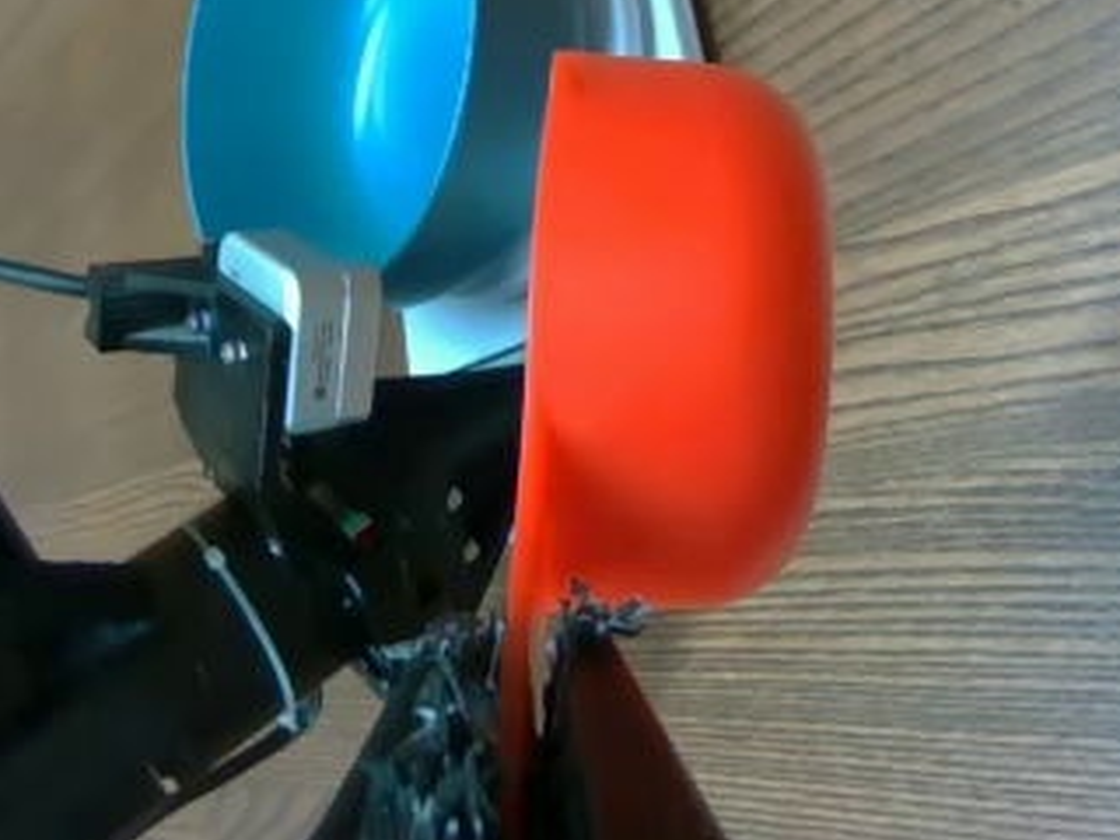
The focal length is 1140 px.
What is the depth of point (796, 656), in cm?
32.2
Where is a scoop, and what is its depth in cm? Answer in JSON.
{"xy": [677, 313], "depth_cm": 10.4}
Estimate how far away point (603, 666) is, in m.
0.08
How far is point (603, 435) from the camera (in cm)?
10.3
